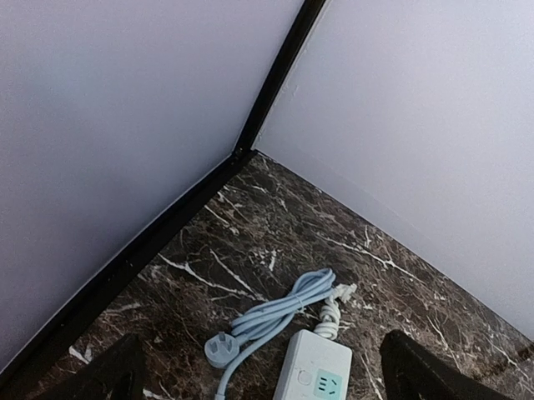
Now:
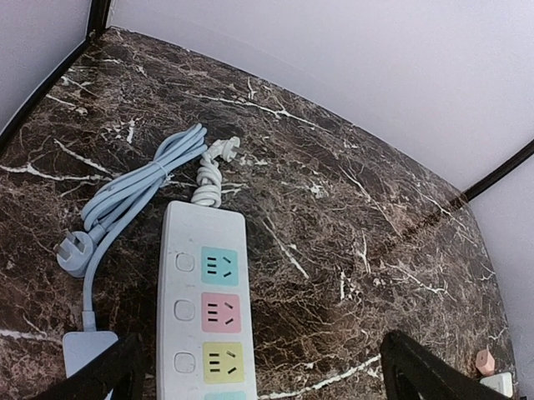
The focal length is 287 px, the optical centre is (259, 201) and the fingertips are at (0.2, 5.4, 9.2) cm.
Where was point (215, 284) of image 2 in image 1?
[322, 398]
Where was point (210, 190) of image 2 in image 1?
[331, 326]
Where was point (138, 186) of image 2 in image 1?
[281, 313]
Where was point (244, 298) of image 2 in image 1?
out of view
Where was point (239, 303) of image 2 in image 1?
out of view
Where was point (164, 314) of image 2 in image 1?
out of view
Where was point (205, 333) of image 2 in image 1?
out of view
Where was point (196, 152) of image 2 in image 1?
[326, 294]
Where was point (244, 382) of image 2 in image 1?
out of view
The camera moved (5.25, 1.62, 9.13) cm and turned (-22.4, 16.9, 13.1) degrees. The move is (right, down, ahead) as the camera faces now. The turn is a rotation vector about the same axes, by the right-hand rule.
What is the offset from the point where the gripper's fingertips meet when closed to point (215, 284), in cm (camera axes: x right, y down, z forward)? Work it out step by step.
Match in image 1: (322, 398)
Lens distortion: too large to triangulate
Depth by eye: about 23.5 cm
Right of the camera: about -3.8 cm
Down from the camera: about 7.1 cm
Offset = (right, down, depth) - fingertips = (-3.8, 7.1, 23.5) - (0.2, 5.4, 9.2) = (-4.0, 1.7, 14.3) cm
Between the fingers? no
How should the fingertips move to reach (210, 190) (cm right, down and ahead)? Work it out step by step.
Match in image 1: (331, 326)
Lens distortion: too large to triangulate
Depth by eye: about 28.4 cm
Right of the camera = (x - centre x) * depth / focal length = (210 - 259) * 28.4 / 287 = -4.8 cm
Down from the camera = (y - centre y) * depth / focal length = (190 - 201) * 28.4 / 287 = -1.1 cm
Offset = (right, down, depth) - fingertips = (-4.8, -1.1, 28.4) - (0.2, 5.4, 9.2) = (-5.0, -6.5, 19.2) cm
Between the fingers? no
